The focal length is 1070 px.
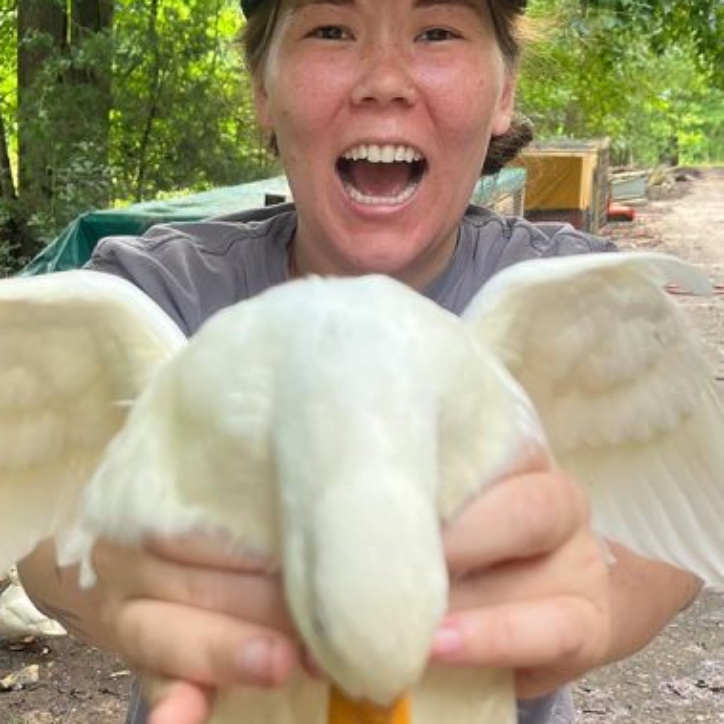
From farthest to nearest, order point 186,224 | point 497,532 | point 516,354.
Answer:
point 186,224
point 516,354
point 497,532

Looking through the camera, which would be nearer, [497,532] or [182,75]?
[497,532]

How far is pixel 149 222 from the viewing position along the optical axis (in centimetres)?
440

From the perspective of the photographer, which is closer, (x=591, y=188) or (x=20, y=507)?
(x=20, y=507)

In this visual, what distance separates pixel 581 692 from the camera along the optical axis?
4303mm

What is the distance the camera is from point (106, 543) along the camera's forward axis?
3.98 ft

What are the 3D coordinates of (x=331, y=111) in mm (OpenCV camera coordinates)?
(-51, -418, 1784)

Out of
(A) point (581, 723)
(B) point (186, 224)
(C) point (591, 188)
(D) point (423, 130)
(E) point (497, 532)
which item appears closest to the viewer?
(E) point (497, 532)

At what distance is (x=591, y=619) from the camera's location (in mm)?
1196

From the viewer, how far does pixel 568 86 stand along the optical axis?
14.1 m

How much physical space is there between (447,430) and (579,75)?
41.2 ft

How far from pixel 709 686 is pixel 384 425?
12.5 ft

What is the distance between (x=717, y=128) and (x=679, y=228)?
3381 cm

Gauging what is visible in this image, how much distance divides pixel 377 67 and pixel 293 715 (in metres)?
1.05

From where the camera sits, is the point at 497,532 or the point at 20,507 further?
the point at 20,507

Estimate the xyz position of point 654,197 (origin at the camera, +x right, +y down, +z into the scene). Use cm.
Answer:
(685, -385, 2495)

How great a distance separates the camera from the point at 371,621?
923 mm

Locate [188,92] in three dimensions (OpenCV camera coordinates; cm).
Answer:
(-155, -240, 955)

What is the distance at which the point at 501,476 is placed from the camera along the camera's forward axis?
115 centimetres

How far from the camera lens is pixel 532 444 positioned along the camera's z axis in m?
1.19

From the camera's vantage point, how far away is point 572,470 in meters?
1.59

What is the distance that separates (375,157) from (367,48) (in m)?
0.18

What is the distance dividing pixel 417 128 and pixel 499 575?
86cm
